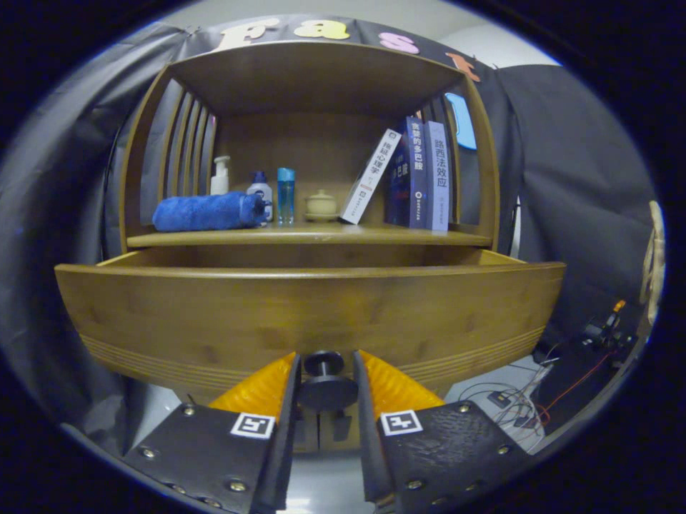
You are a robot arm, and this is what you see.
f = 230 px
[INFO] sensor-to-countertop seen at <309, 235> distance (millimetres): 268
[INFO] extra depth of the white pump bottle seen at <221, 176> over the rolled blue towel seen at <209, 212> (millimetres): 175
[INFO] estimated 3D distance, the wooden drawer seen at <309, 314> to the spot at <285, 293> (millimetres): 22
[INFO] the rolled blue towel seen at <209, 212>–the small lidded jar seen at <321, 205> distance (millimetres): 261
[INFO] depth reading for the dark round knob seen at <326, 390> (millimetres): 113
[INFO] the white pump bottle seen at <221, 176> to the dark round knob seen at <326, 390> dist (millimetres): 546
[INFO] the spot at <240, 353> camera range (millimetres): 142
